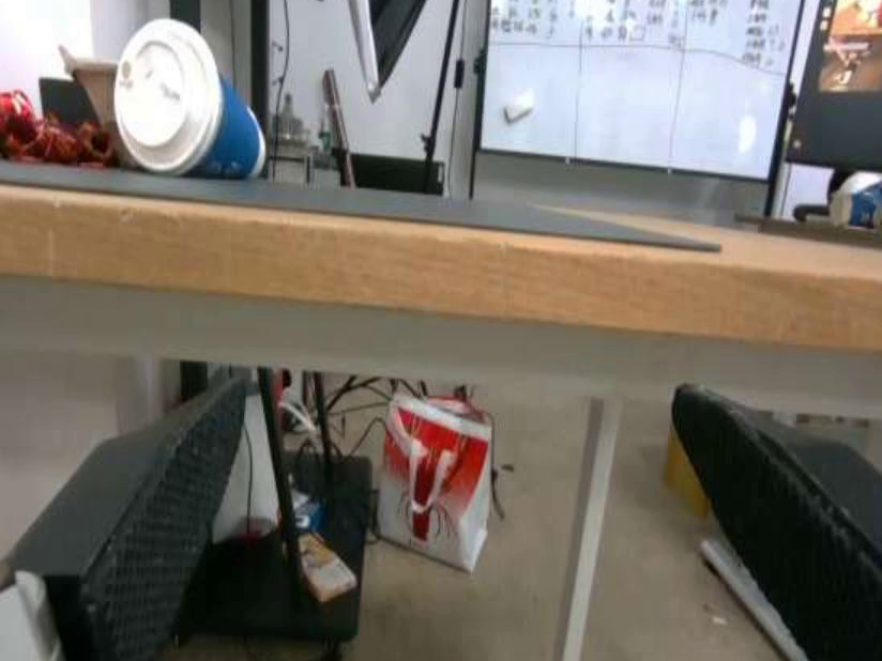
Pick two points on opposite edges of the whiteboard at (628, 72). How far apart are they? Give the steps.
Real size ≈ 144.0 cm
Edges: (486, 64), (784, 82)
Apparent size = √((784 - 486)² + (82 - 64)²) = 299 px
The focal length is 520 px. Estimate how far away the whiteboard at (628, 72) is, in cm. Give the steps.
Distance = focal length × real size / apparent size = 520 × 144.0 / 299 = 250.4 cm
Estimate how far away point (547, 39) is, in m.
2.412
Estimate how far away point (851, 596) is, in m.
0.074
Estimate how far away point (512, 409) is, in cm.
247.5
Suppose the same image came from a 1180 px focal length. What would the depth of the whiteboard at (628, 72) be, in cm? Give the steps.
Distance = focal length × real size / apparent size = 1180 × 144.0 / 299 = 568.3 cm
